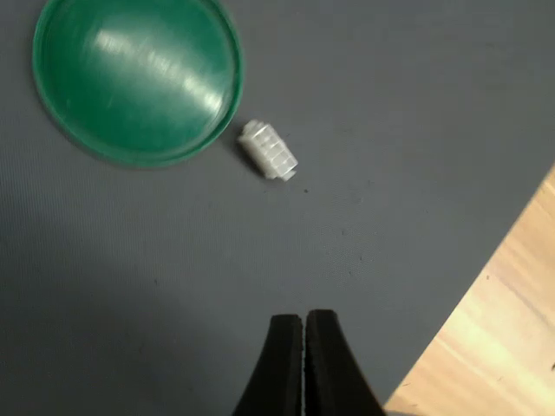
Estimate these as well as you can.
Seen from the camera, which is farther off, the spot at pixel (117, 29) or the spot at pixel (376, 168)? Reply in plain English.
I think the spot at pixel (376, 168).
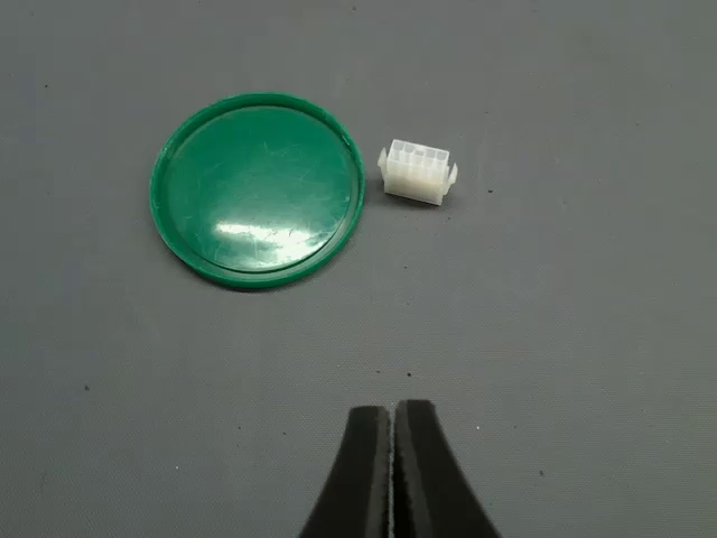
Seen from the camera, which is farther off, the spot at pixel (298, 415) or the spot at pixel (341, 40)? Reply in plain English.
I think the spot at pixel (341, 40).
